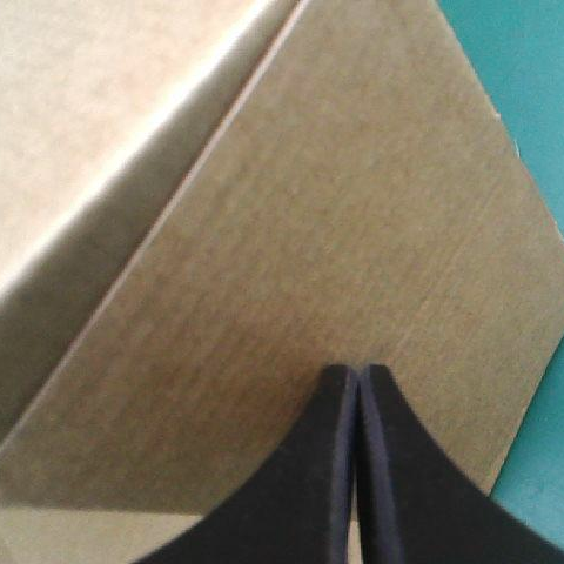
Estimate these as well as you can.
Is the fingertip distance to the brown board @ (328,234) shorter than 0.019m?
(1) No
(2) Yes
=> 1
